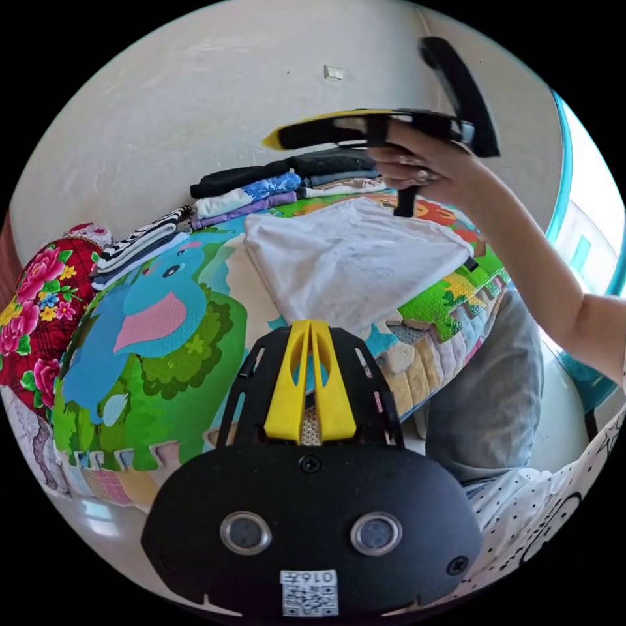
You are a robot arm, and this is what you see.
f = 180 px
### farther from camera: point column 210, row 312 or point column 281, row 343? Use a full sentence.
Between point column 210, row 312 and point column 281, row 343, the greater distance from the camera belongs to point column 210, row 312.

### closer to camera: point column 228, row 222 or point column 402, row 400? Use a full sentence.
In the depth comparison of point column 228, row 222 and point column 402, row 400, the closer one is point column 402, row 400.

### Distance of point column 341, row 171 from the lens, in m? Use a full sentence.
The range from the camera to point column 341, row 171 is 0.561 m.

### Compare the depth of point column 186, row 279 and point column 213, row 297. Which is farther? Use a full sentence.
In terms of distance to the camera, between point column 186, row 279 and point column 213, row 297 the larger belongs to point column 186, row 279.

